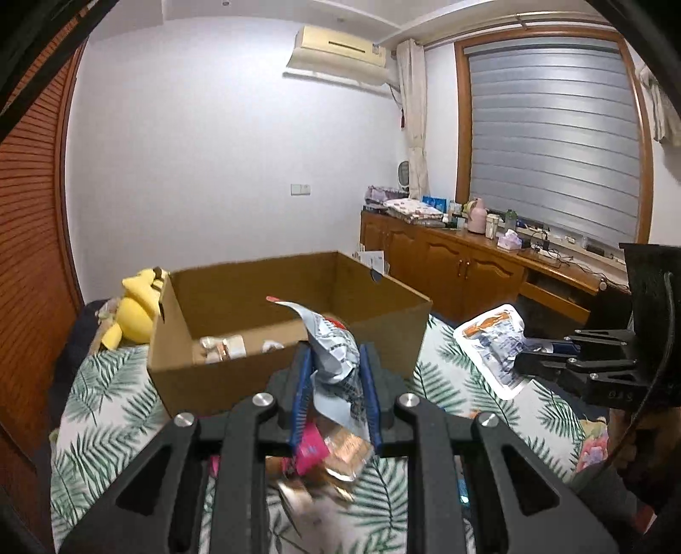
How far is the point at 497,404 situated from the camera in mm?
287

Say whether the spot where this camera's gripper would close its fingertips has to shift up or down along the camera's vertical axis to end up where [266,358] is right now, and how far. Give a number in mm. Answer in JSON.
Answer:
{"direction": "down", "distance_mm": 27}

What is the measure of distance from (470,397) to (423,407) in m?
0.302

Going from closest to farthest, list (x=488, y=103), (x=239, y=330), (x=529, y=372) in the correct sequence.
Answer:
1. (x=529, y=372)
2. (x=239, y=330)
3. (x=488, y=103)

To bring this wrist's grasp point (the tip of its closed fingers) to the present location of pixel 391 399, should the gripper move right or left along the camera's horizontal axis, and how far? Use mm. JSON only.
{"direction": "right", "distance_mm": 19}

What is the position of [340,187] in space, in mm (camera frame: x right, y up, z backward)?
(21, 842, -2187)

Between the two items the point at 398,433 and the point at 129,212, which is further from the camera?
the point at 129,212

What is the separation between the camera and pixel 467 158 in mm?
1703

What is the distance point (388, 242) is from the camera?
2.096m

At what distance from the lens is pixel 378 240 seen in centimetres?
220.7

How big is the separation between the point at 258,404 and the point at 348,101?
96.67 inches

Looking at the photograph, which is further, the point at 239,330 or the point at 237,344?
the point at 239,330

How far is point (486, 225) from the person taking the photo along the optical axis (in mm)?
1523

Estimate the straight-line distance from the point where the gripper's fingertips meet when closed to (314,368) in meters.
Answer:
0.019

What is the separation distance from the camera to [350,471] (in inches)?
7.77

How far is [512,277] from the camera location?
117.1 cm

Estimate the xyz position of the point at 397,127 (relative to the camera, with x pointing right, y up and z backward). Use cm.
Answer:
(58.6, 153.5, -220.5)

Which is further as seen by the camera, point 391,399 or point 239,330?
point 239,330

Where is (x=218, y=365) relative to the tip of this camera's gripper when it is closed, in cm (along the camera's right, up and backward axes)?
(-9.4, -3.0, -5.4)

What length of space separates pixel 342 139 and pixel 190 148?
4.121ft

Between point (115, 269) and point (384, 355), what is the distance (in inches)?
84.43

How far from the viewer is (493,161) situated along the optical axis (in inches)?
60.46

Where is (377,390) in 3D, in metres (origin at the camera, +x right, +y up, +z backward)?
(0.014, -0.037, -0.084)

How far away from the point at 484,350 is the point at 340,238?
224.0cm

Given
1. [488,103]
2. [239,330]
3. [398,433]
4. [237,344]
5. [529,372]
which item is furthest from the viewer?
[488,103]

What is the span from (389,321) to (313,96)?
2188 millimetres

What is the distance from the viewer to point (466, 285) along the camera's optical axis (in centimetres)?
147.0
